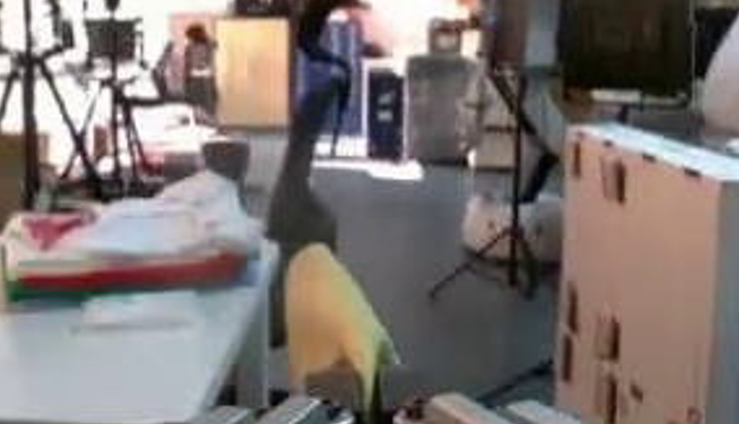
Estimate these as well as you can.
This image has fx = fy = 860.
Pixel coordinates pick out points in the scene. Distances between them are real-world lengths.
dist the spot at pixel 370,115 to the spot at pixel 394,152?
0.37m

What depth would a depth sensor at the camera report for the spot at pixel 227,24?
7.97m

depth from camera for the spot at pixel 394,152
7.05m

